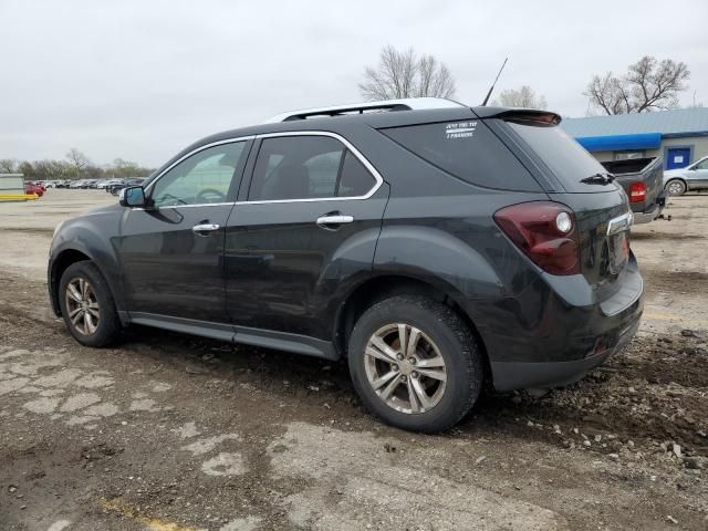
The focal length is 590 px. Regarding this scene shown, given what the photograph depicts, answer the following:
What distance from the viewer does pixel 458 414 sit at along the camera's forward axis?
3.13 m

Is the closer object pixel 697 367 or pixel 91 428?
pixel 91 428

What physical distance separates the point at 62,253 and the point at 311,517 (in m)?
3.62

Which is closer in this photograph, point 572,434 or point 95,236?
point 572,434

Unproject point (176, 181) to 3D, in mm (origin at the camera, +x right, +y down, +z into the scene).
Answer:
(-1324, -623, 4387)

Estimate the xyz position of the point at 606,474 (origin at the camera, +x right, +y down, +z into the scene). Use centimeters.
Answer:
(122, 101, 284)

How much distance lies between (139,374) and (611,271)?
331 cm

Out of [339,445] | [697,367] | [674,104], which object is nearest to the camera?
[339,445]

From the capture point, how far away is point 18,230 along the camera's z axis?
1638 cm

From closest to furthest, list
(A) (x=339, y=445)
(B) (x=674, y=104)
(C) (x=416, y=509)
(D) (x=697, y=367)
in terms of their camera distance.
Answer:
1. (C) (x=416, y=509)
2. (A) (x=339, y=445)
3. (D) (x=697, y=367)
4. (B) (x=674, y=104)

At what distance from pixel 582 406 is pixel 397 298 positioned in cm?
136

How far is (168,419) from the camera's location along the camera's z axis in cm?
358

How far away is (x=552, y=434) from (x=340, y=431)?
3.90ft

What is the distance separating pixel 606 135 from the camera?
37.4 meters

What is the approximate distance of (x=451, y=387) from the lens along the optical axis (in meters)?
3.08

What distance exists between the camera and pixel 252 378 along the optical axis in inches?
167

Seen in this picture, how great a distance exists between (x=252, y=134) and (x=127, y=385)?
1.97 m

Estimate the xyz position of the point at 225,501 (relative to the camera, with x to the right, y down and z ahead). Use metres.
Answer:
(-0.59, 1.08, 2.69)

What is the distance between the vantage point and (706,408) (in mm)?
3479

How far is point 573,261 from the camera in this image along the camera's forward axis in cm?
289

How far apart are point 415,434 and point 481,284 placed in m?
0.97

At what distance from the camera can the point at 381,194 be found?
3.29 metres

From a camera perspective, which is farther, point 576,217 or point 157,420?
point 157,420
